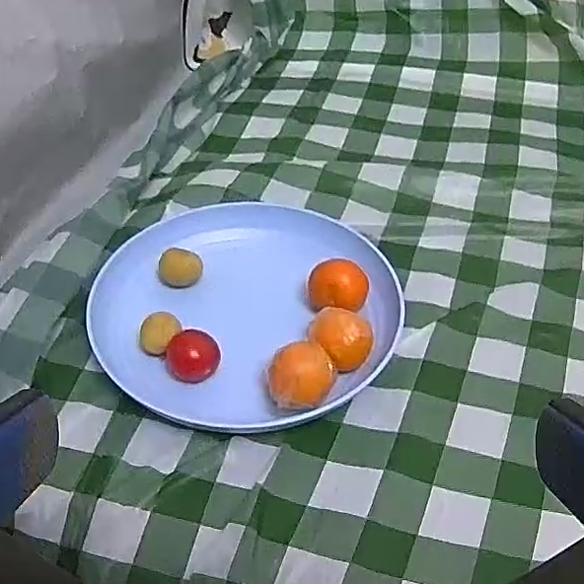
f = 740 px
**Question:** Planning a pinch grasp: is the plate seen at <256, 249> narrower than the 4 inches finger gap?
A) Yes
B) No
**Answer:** B)

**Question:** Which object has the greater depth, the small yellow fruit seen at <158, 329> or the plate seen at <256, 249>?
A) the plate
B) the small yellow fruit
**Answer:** A)

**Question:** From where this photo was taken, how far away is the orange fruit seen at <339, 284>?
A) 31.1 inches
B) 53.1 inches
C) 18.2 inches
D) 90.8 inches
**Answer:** C)

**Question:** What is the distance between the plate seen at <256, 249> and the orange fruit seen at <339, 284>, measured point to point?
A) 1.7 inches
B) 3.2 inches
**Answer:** B)

